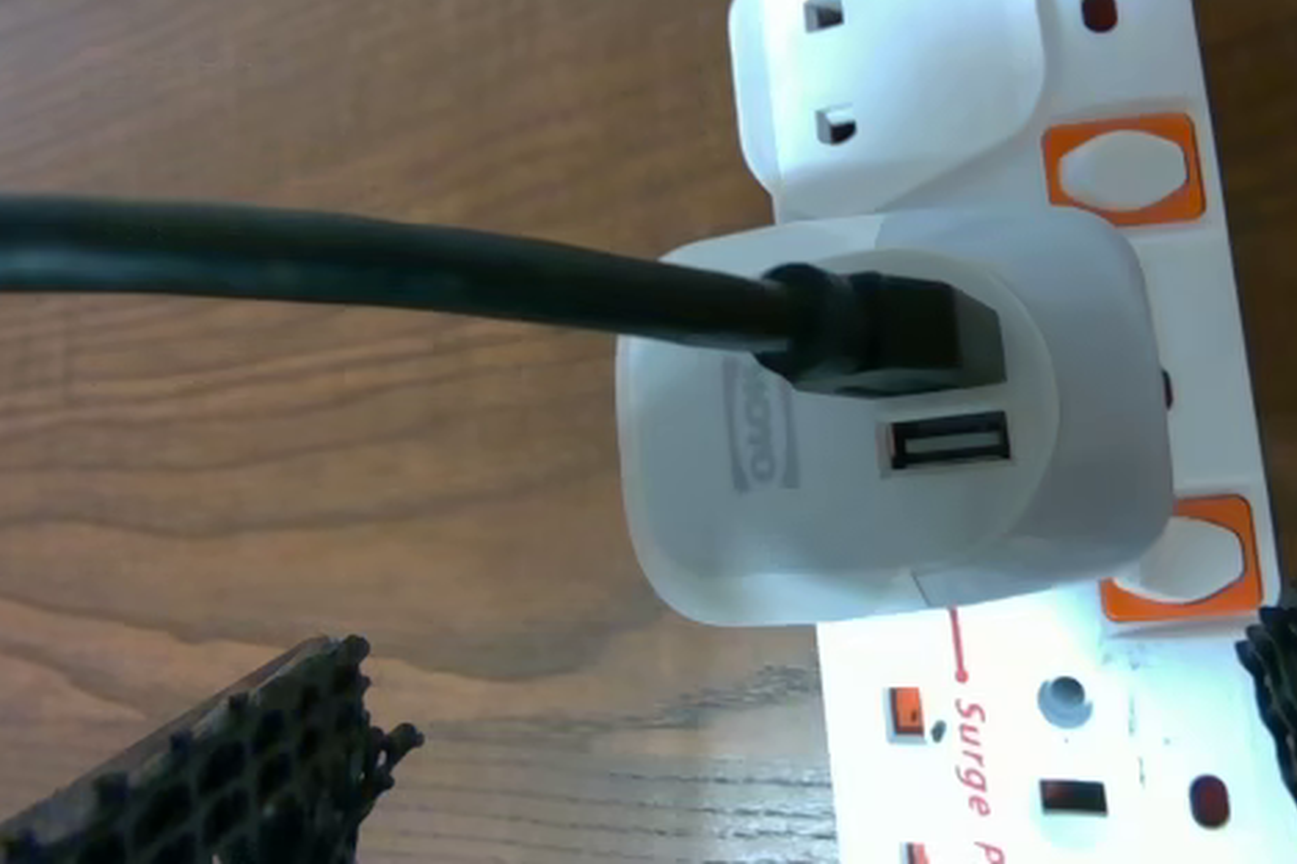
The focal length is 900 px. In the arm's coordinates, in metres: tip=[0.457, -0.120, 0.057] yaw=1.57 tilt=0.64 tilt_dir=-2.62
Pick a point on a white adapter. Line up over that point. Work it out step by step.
White adapter: at (826, 506)
Going straight down, the gripper lands at: (881, 625)
Error right in the picture ≈ 0.002 m
Error up in the picture ≈ 0.019 m
Picture right, in the arm's axes = (cos(yaw), sin(yaw)) = (cos(1.57), sin(1.57)) = (0.001, 1.000)
Picture up, in the arm's axes = (-sin(yaw), cos(yaw)) = (-1.000, 0.001)
Move = error right · picture right + error up · picture up = 0.002 · (0.001, 1.000) + 0.019 · (-1.000, 0.001) = (-0.019, 0.002) m
Target = tip + move = (0.457, -0.120) + (-0.019, 0.002) = (0.438, -0.118) m
Length of the move = √((-0.019)² + 0.002²) = 0.019 m
Lined up before moving (within 0.02 m)? 0.019 < 0.02, so yes
